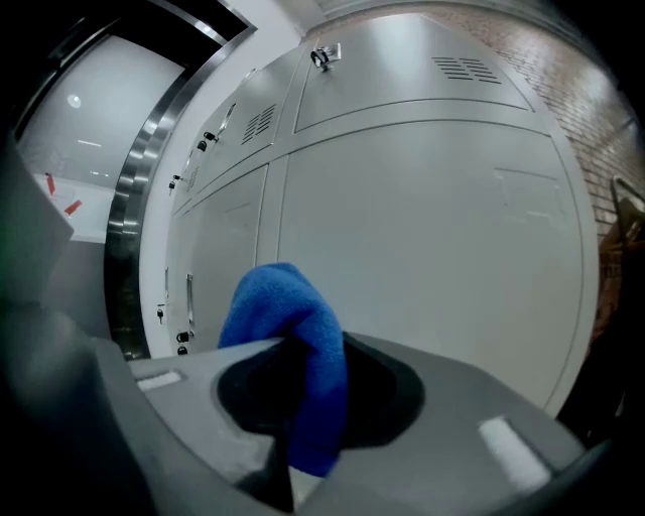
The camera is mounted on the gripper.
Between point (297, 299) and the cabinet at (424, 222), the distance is 9 centimetres.
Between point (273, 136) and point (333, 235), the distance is 17 centimetres.
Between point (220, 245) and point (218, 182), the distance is 12 centimetres.
